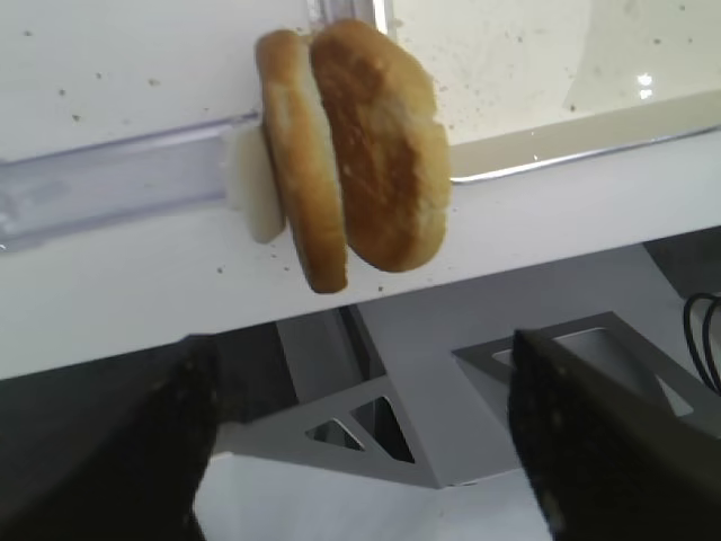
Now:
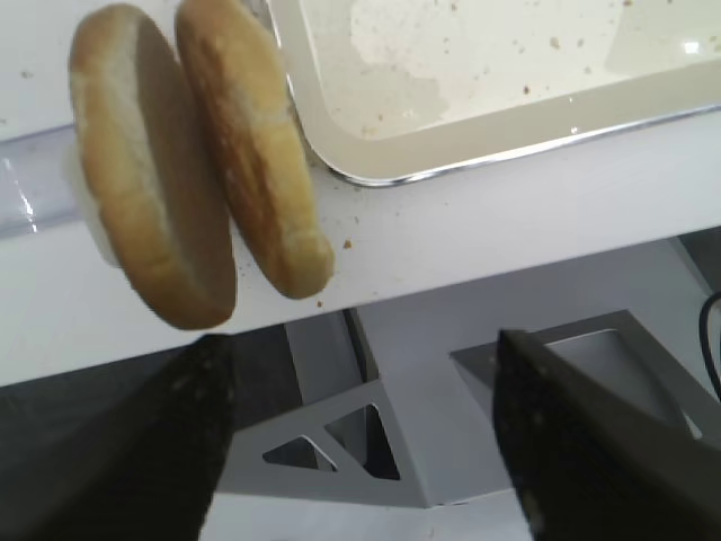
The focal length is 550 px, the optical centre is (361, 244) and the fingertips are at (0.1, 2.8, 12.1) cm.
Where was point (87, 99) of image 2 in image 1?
[289, 103]
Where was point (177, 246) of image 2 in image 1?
[342, 219]
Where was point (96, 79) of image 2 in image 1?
[294, 88]
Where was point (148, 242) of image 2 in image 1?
[329, 213]
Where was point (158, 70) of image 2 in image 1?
[318, 83]
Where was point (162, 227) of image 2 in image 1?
[338, 203]
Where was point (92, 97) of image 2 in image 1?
[294, 101]
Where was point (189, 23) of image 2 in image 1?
[344, 47]
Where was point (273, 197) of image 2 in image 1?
[418, 181]
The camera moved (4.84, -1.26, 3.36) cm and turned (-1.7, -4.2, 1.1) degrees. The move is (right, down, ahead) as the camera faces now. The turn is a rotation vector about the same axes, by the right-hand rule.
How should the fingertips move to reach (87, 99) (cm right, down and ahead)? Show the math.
Same point in image 1: (289, 103)
Lens distortion: small
With the camera's turn undone = (289, 103) rotated by (1.7, 4.2, -1.1) degrees = (326, 88)
Shift in x = 326 - 87 = 239 px
Pixels from centre = 326 - 361 = -35 px
Depth = (focal length × move right - pixels from centre × move ahead) / shift = (550 × 4.84 - (-35) × 3.36) / 239 = (2662 - (-117.6)) / 239 = 2779.6 / 239 = 11.6 cm
Right of the camera = (x - centre x) × depth / focal length = (87 - 361) × 11.6 / 550 = -5.8 cm
Down from the camera = (y - centre y) × depth / focal length = (99 - 244) × 11.6 / 550 = -3.1 cm
Offset = (right, down, depth) - fingertips = (-5.8, -3.1, 11.6) - (0.1, 2.8, 12.1) = (-5.9, -5.9, -0.5) cm
If I closed now, would that point be between the fingertips? no
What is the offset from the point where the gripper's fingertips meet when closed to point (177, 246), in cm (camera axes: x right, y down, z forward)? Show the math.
Same point in image 1: (342, 219)
Lens distortion: small
With the camera's turn undone = (342, 219) rotated by (1.7, 4.2, -1.1) degrees = (382, 203)
Shift in x = 382 - 177 = 205 px
Pixels from centre = 382 - 361 = 21 px
Depth = (focal length × move right - pixels from centre × move ahead) / shift = (550 × 4.84 - 21 × 3.36) / 205 = (2662 - 70.56) / 205 = 2591.44 / 205 = 12.6 cm
Right of the camera = (x - centre x) × depth / focal length = (177 - 361) × 12.6 / 550 = -4.2 cm
Down from the camera = (y - centre y) × depth / focal length = (246 - 244) × 12.6 / 550 = 0.0 cm
Offset = (right, down, depth) - fingertips = (-4.2, 0.0, 12.6) - (0.1, 2.8, 12.1) = (-4.3, -2.8, 0.5) cm
If I closed now, would that point be between the fingertips? no
